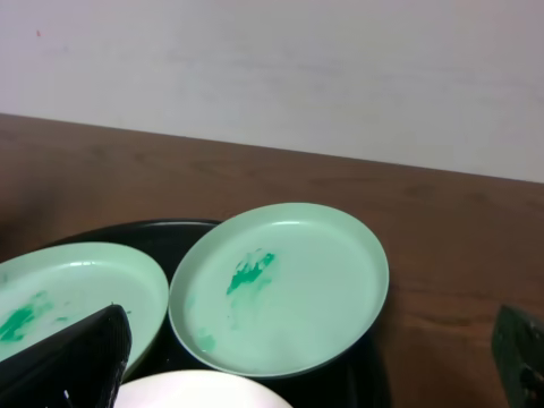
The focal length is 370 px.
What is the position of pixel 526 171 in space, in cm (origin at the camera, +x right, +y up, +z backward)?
(34.7, 4.4, -46.9)

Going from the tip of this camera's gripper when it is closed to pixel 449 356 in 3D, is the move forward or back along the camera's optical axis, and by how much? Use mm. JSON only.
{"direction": "forward", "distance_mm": 170}

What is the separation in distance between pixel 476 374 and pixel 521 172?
339 mm

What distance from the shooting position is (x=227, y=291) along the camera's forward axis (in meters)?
0.32

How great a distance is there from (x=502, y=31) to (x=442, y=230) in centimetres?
25.1

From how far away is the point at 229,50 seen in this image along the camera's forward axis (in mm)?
554

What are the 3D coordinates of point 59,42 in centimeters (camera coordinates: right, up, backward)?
(-35.2, 26.9, -64.0)

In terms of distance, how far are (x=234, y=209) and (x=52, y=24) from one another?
1.534 feet

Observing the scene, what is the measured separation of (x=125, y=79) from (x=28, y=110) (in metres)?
0.24

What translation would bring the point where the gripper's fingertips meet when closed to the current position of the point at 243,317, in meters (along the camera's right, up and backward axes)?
(-0.031, -0.057, -0.205)

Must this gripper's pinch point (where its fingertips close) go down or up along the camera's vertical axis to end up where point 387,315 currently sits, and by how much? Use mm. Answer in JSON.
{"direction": "down", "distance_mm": 59}

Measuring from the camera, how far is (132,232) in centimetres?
40.6

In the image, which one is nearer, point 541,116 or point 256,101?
point 541,116

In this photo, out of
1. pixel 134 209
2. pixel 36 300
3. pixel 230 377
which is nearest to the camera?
pixel 230 377

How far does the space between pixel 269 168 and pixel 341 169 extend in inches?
4.07

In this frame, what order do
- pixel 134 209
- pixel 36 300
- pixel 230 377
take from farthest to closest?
pixel 134 209 → pixel 36 300 → pixel 230 377

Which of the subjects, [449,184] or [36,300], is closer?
[36,300]

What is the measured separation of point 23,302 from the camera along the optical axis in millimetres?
329

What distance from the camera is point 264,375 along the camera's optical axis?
243mm

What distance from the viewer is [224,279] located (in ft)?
1.08

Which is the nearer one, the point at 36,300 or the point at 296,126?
the point at 36,300

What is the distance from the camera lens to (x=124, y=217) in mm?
442

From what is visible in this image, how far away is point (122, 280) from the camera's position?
0.34m

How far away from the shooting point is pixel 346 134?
55.4cm

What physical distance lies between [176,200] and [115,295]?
0.16m

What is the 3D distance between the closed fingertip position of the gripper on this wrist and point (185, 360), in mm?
214

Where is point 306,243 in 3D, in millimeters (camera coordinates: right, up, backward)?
(34, -38, -357)
